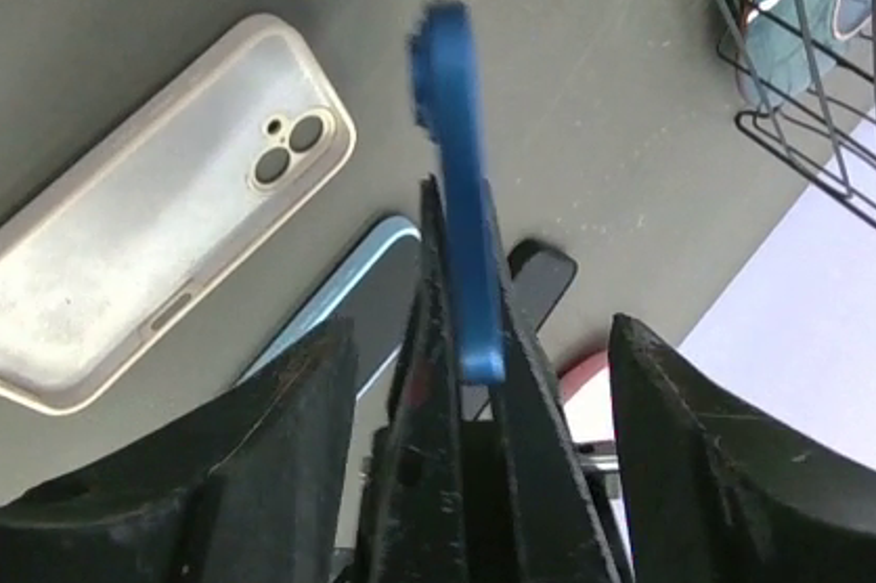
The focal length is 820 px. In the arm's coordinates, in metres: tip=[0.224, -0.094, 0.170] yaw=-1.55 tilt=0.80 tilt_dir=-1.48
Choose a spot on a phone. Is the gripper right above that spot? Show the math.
Phone: at (66, 296)
Spot straight below the gripper: (479, 335)
Offset right in the picture ≈ -0.040 m
Offset up in the picture ≈ -0.089 m, ignoring height (the point only appears above the landing spot because of the viewpoint)
Picture right, in the arm's axes = (cos(yaw), sin(yaw)) = (cos(-1.55), sin(-1.55)) = (0.021, -1.000)
Picture up, in the arm's axes = (-sin(yaw), cos(yaw)) = (1.000, 0.021)
Move = offset right * picture right + offset up * picture up = -0.040 * (0.021, -1.000) + (-0.089) * (1.000, 0.021) = (-0.090, 0.038) m
Goal = tip + move = (0.224, -0.094) + (-0.090, 0.038) = (0.134, -0.056) m
Length of the move = sqrt((-0.090)^2 + 0.038^2) = 0.098 m
Lined up (within 0.02 m)? 0.098 >= 0.02, so no
